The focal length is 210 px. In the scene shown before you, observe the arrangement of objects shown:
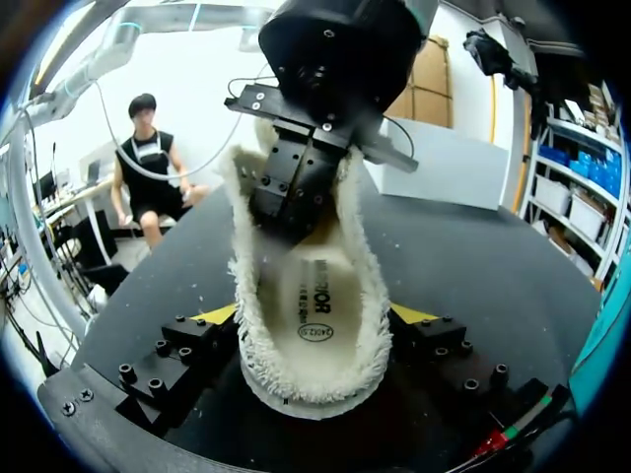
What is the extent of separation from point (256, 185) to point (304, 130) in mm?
46

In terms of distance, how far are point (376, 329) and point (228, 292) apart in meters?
0.117

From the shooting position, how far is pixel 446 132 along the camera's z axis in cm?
28.9

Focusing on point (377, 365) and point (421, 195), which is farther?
point (421, 195)

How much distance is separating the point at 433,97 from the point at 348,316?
176.2cm

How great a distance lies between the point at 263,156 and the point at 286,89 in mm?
52

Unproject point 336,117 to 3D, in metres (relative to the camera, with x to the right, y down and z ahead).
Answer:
(0.012, -0.067, 0.108)

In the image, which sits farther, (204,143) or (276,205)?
(204,143)

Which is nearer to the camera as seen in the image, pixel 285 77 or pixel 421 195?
pixel 285 77

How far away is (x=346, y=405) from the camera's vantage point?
60 mm

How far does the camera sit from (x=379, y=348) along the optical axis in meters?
0.072

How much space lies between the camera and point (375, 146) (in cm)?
12.2

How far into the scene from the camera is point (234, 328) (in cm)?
8.5

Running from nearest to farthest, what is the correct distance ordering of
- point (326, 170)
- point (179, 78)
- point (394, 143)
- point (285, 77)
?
point (285, 77)
point (326, 170)
point (394, 143)
point (179, 78)

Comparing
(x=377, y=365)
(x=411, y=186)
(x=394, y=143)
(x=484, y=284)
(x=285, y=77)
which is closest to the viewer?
(x=377, y=365)

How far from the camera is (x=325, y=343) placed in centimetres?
8.9

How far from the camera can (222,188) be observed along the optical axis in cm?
40.9

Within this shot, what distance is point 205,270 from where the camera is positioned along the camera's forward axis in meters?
0.171

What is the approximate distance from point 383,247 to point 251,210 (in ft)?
0.457

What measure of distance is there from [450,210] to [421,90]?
1438 millimetres

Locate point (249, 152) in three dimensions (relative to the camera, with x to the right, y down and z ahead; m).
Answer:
(-0.044, -0.055, 0.128)

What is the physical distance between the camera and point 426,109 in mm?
1207

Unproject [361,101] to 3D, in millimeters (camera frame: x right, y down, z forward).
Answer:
(23, -67, 88)
